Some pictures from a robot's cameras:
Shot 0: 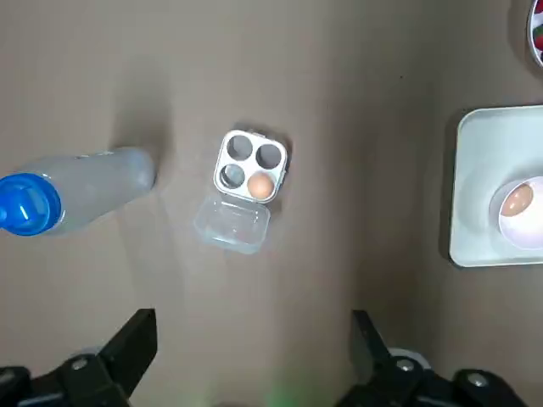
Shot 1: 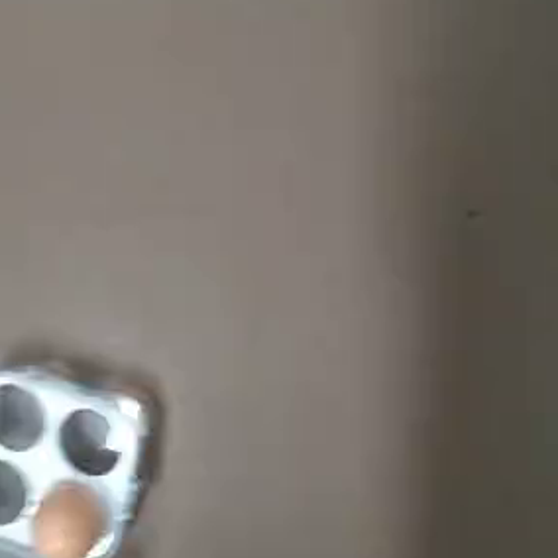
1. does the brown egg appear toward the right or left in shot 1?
left
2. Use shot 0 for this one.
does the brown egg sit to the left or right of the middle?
right
